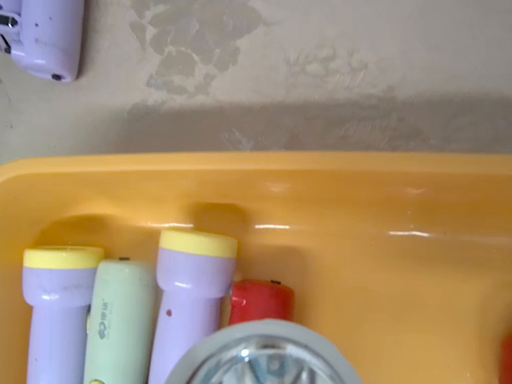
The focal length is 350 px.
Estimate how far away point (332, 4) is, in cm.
23.1
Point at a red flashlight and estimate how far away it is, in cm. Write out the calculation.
Position in the image: (260, 299)
Opposite edges: (231, 302), (294, 302)
Size in pixels = 294 - 231 = 63 px
Real size ≈ 3.7 cm
Depth = focal length * real size / size in pixels = 350 * 3.7 / 63 = 20.6 cm
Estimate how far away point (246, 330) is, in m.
0.09
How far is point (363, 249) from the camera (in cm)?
21.6
